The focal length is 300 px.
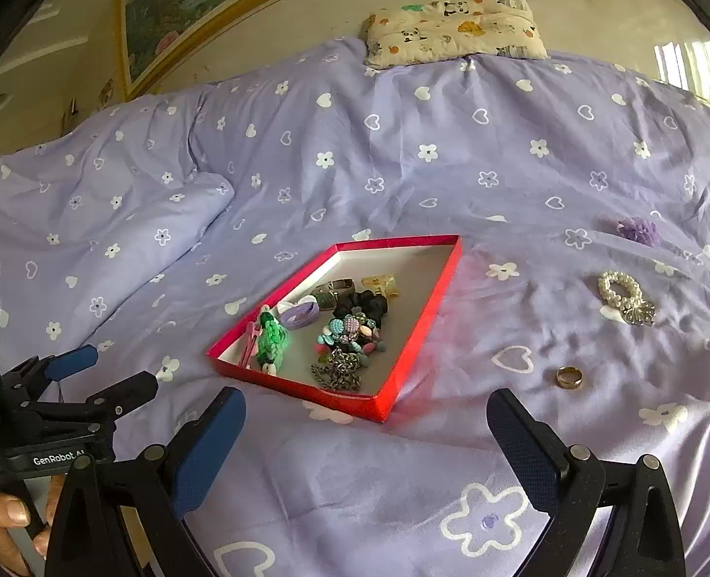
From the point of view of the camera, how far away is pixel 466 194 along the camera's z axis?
1.759ft

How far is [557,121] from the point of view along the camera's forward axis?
43.6 cm

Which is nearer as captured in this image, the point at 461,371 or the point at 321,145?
the point at 461,371

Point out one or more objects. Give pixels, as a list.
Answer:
- red box [421,311]

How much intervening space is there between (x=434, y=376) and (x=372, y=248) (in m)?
0.282

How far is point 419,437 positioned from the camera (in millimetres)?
170

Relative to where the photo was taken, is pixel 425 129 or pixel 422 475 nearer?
pixel 422 475

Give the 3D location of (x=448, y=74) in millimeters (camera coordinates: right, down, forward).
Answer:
(211, -500, 538)

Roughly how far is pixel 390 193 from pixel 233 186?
1.678 ft

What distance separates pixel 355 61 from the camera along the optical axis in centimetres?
60.4

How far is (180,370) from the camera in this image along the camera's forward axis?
305 millimetres

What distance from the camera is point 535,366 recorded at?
0.662ft

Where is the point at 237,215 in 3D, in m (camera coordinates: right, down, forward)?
(-0.328, -0.205, 0.773)

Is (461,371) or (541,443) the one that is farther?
(461,371)

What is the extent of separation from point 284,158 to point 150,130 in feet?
1.842

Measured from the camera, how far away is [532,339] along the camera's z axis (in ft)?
0.753

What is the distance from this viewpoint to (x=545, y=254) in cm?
33.3

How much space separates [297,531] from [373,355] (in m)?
0.167
